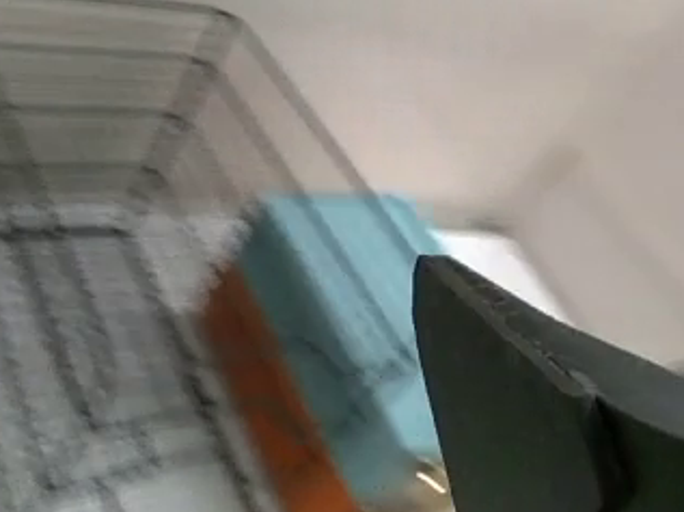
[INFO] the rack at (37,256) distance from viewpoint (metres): 0.687
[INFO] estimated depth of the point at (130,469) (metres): 0.610
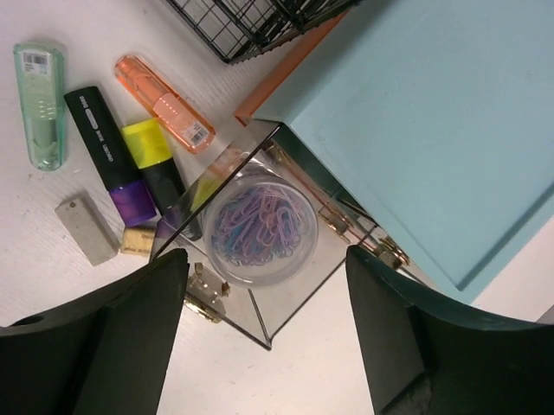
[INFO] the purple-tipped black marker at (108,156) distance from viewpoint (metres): 0.251
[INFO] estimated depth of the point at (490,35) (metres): 0.163
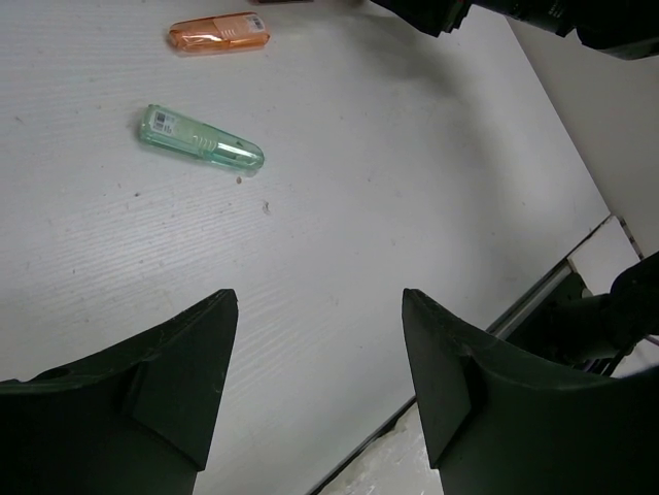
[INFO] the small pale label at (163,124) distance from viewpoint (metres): 0.260
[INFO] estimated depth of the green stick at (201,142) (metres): 0.272
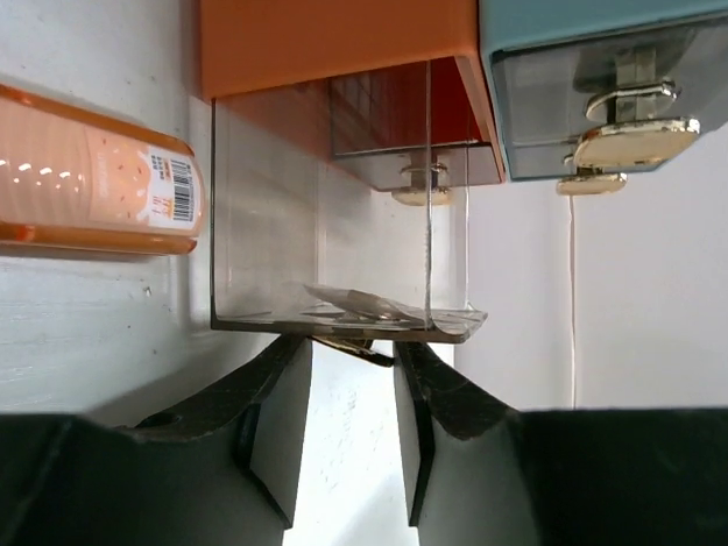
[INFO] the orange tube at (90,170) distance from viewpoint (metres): 0.079
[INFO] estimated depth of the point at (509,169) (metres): 0.204
